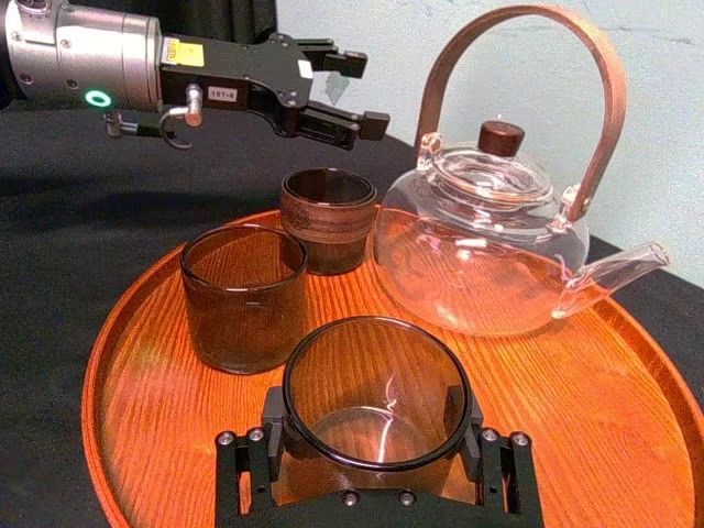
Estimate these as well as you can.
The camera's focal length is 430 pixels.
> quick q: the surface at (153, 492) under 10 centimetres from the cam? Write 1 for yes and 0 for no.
0
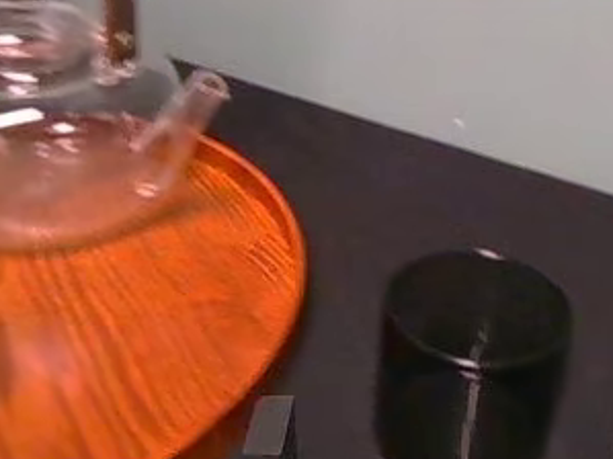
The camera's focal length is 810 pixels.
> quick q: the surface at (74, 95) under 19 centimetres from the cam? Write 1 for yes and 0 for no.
0
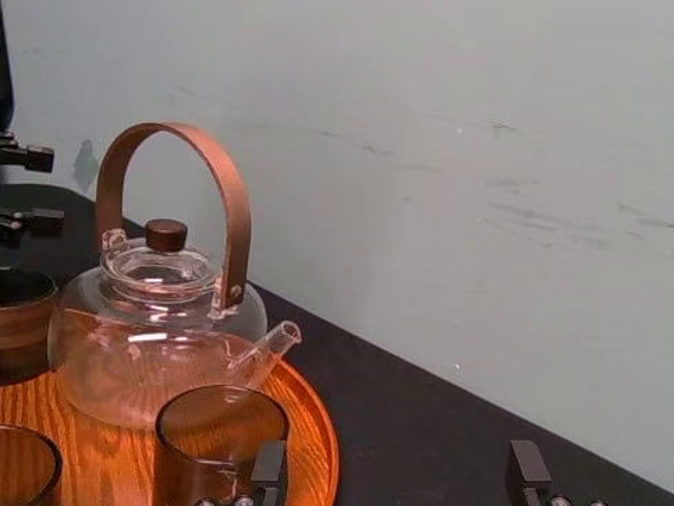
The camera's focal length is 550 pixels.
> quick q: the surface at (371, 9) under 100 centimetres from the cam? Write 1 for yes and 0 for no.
1
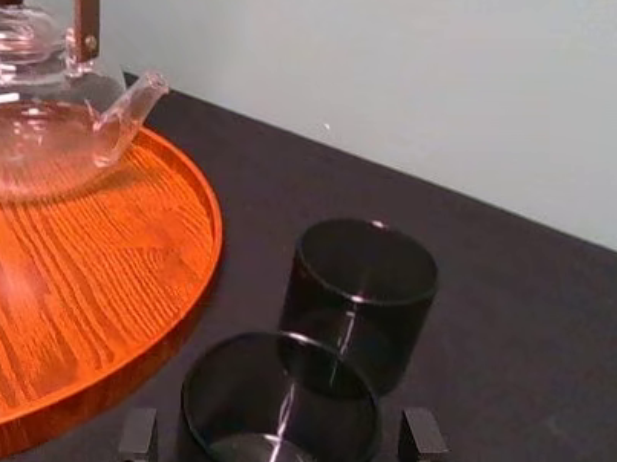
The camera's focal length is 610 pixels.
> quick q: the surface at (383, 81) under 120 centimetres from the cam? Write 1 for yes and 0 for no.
1
